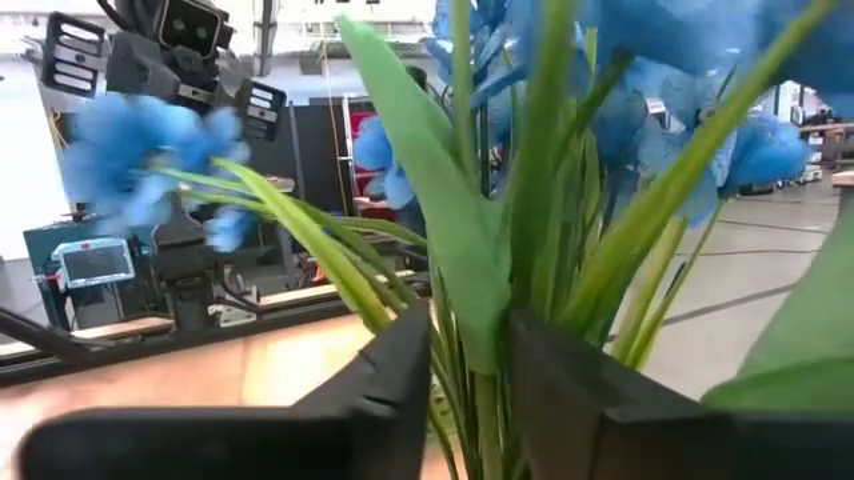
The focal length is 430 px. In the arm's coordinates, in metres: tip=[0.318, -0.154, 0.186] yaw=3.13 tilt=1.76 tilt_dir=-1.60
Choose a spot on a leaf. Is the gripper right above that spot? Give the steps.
Leaf: pixel (470, 247)
Going straight down, the gripper lands at: (468, 315)
Error right in the image ≈ 0.001 m
Error up in the image ≈ 0.000 m
Image right, in the arm's axes = (cos(yaw), sin(yaw)) = (cos(3.13), sin(3.13)) = (-1.000, 0.012)
Image up, in the arm's axes = (-sin(yaw), cos(yaw)) = (-0.012, -1.000)
Move = error right · image right + error up · image up = 0.001 · (-1.000, 0.012) + 0.000 · (-0.012, -1.000) = (-0.001, 0.000) m
New position = tip + move = (0.318, -0.154) + (-0.001, 0.000) = (0.317, -0.154) m
Distance to move = √((-0.001)² + 0.000²) = 0.001 m
Lined up (within 0.02 m)? 0.001 < 0.02, so yes
